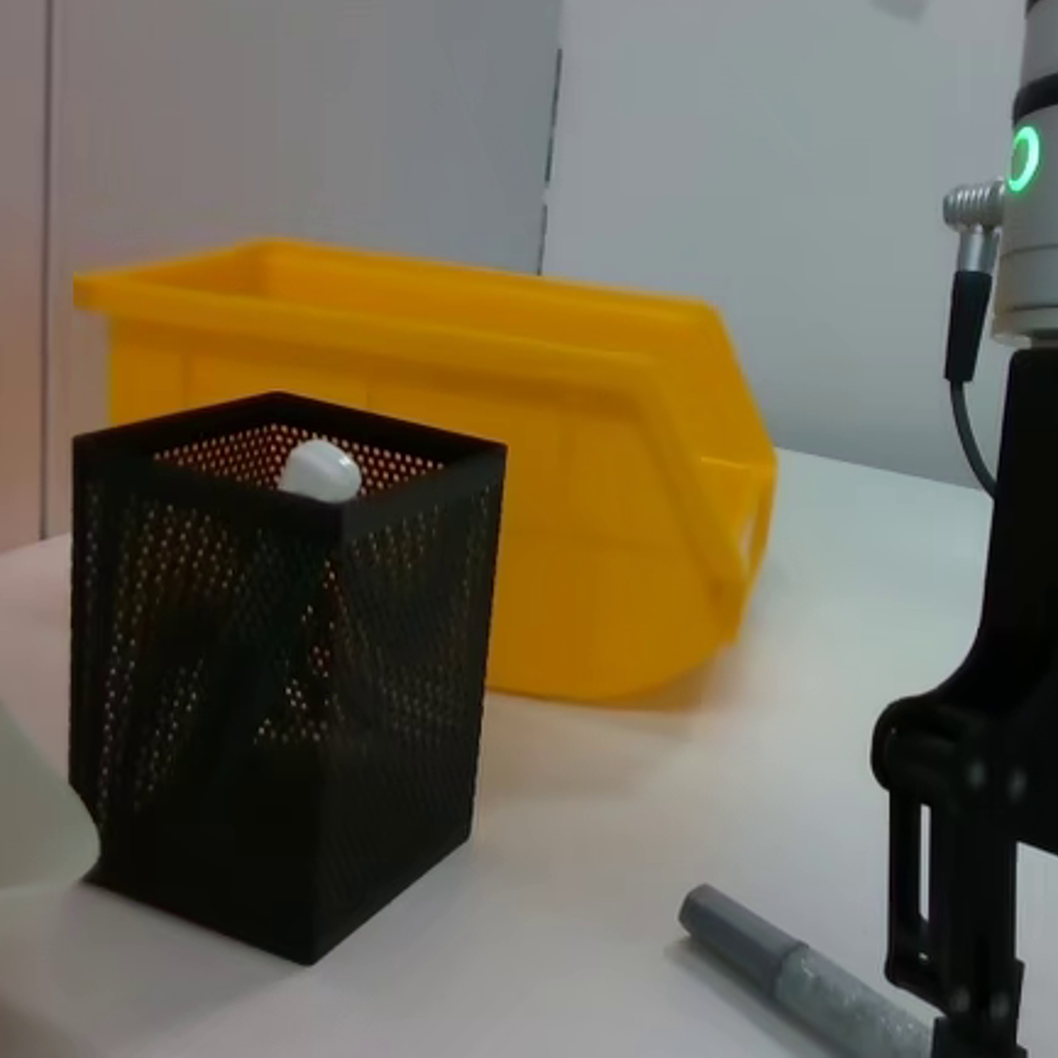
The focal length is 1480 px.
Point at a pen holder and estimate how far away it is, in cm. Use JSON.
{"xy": [282, 648], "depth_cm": 32.3}
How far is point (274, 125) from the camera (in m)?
0.672
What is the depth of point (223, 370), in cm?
47.0
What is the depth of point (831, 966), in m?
0.344
